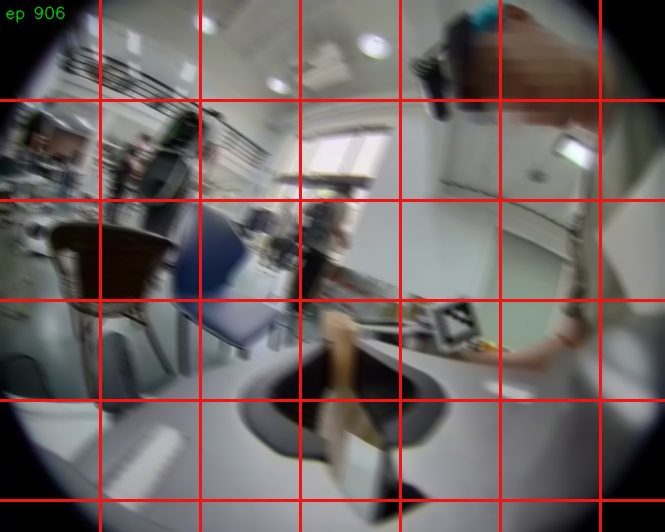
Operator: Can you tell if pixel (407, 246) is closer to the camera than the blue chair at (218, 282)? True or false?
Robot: false
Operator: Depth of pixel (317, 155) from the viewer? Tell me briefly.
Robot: 4.02 m from the camera.
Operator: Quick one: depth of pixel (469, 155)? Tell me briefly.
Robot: 1.36 m, roughly.
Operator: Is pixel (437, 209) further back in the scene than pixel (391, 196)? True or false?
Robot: false
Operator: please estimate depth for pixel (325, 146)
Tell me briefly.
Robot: Its depth is about 3.96 m.
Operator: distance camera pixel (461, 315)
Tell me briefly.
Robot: Approximately 0.17 m.
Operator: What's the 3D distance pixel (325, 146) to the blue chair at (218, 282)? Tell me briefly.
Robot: It's about 4.85 m.
